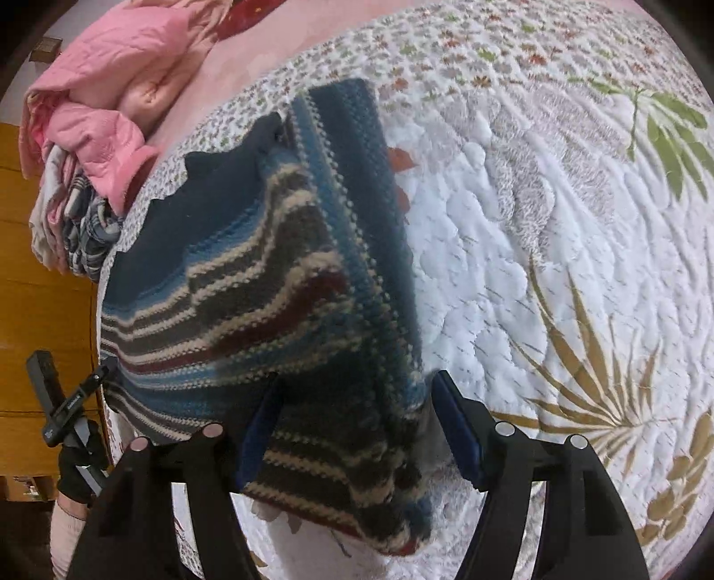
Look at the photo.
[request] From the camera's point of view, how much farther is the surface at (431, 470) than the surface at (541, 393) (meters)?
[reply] 0.02
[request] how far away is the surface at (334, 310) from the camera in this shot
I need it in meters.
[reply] 0.11
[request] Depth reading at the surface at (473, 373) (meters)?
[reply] 0.11
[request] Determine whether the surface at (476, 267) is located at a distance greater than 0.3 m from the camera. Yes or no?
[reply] no
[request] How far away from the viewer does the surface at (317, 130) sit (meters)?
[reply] 0.11
